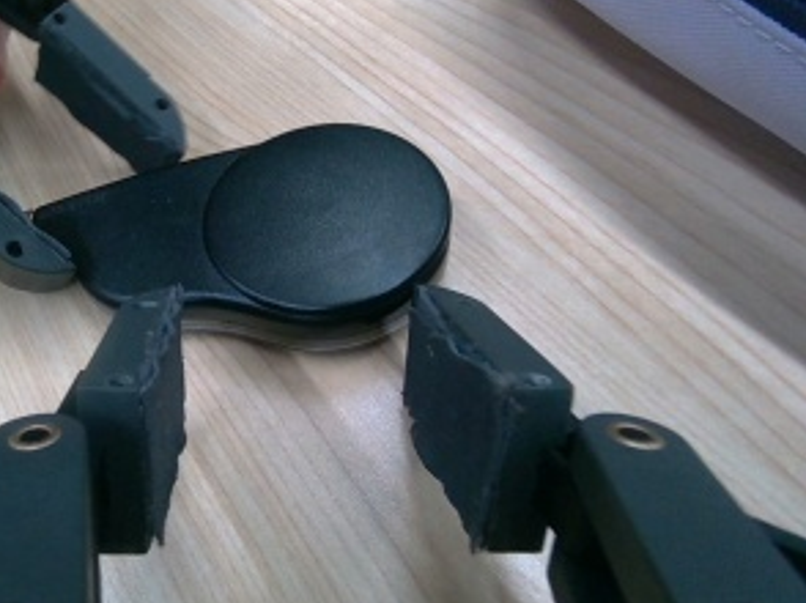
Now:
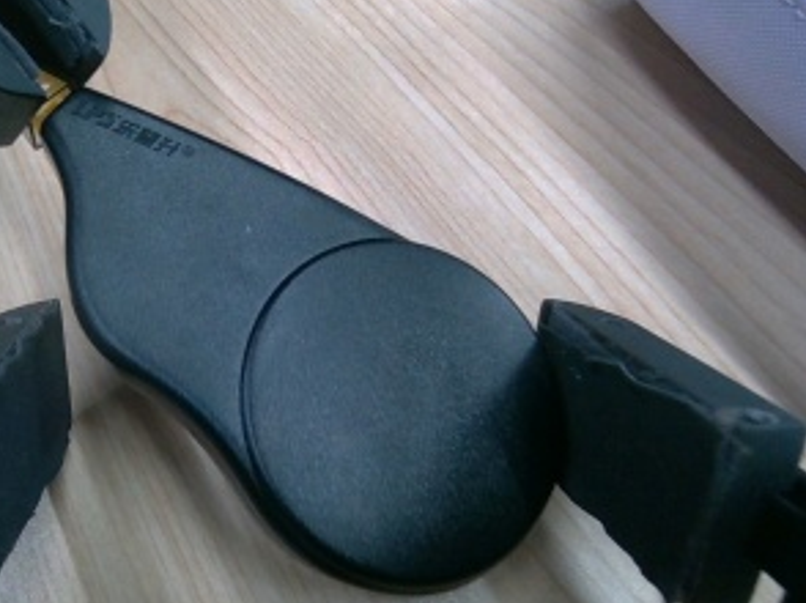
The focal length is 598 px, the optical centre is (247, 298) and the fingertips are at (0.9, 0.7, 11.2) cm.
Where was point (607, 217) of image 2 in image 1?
[537, 160]
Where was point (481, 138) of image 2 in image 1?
[417, 111]
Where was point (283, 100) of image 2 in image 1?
[242, 109]
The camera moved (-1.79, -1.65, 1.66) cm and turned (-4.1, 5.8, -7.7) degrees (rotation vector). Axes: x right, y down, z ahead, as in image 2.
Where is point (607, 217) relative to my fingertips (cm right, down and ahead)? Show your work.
In image 1: (537, 160)
Lens distortion: small
Without the rotation = (537, 160) rotated by (4.1, -5.8, 7.7) degrees = (488, 157)
Parallax in x = 488 − 607 = -119 px
Pixels from centre = 488 − 247 = 241 px
Depth = (focal length × move right − pixels from centre × move ahead) / parallax = (598 × (-1.79) − 241 × 1.66) / (-119) = (-1070.42 − 400.06) / (-119) = -1470.48 / (-119) = 12.4 cm
Right of the camera = (x − centre x) × depth / focal length = (607 − 247) × 12.4 / 598 = 7.5 cm
Down from the camera = (y − centre y) × depth / focal length = (217 − 298) × 12.4 / 598 = -1.7 cm
Offset = (right, down, depth) − fingertips = (7.5, -1.7, 12.4) − (0.9, 0.7, 11.2) = (6.6, -2.4, 1.2) cm
Between the fingers? no
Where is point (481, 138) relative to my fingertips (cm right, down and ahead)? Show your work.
In image 1: (417, 111)
Lens distortion: small
Without the rotation = (417, 111) rotated by (4.1, -5.8, 7.7) degrees = (383, 89)
Parallax in x = 383 − 481 = -98 px
Pixels from centre = 383 − 247 = 136 px
Depth = (focal length × move right − pixels from centre × move ahead) / parallax = (598 × (-1.79) − 136 × 1.66) / (-98) = (-1070.42 − 225.76) / (-98) = -1296.18 / (-98) = 13.2 cm
Right of the camera = (x − centre x) × depth / focal length = (481 − 247) × 13.2 / 598 = 5.2 cm
Down from the camera = (y − centre y) × depth / focal length = (138 − 298) × 13.2 / 598 = -3.5 cm
Offset = (right, down, depth) − fingertips = (5.2, -3.5, 13.2) − (0.9, 0.7, 11.2) = (4.3, -4.2, 2.0) cm
Between the fingers? no
